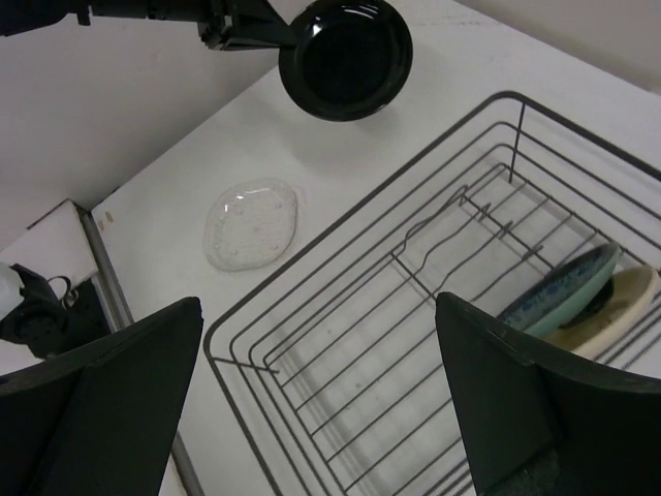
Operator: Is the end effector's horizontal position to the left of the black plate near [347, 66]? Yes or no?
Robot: yes
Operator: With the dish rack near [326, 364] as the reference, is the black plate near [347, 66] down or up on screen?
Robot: up
